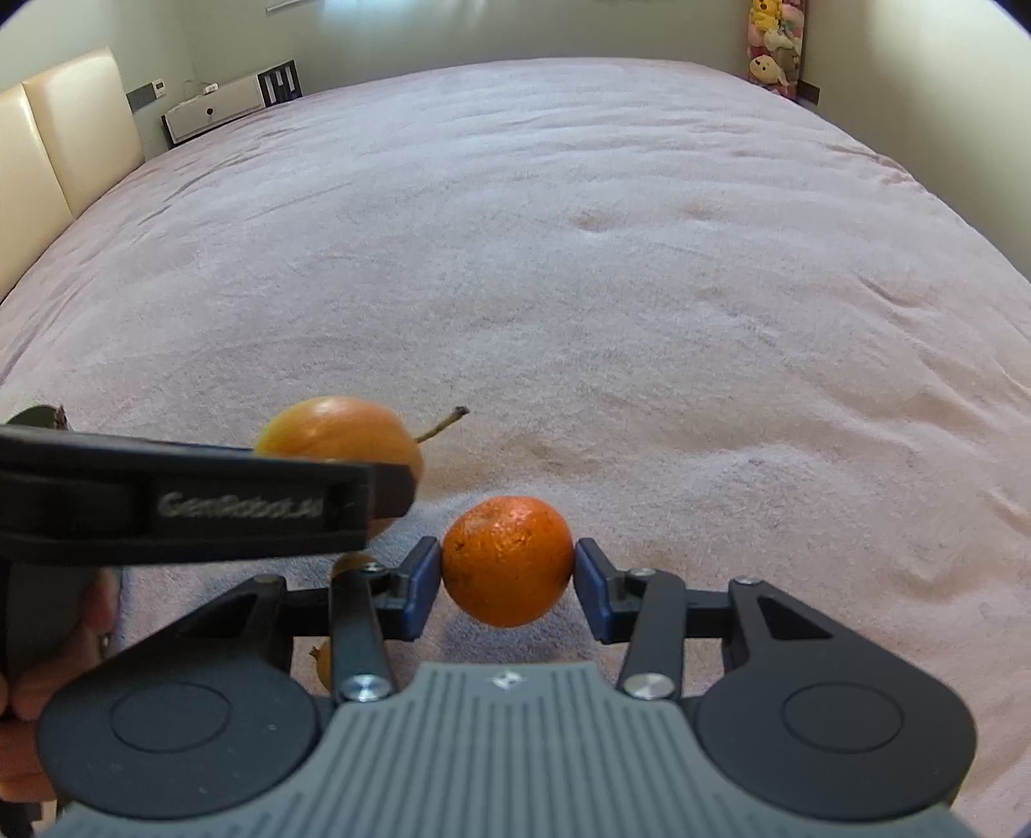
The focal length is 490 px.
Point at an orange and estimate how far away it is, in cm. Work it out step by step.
Pixel: (510, 548)
Edges: (507, 496), (507, 627)
Size in pixels = 627 − 496 = 131 px
Real size ≈ 3.9 cm
Depth = focal length × real size / size in pixels = 490 × 3.9 / 131 = 14.6 cm
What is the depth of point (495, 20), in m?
1.454
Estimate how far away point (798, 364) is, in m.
0.259
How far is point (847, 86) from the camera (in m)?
1.197
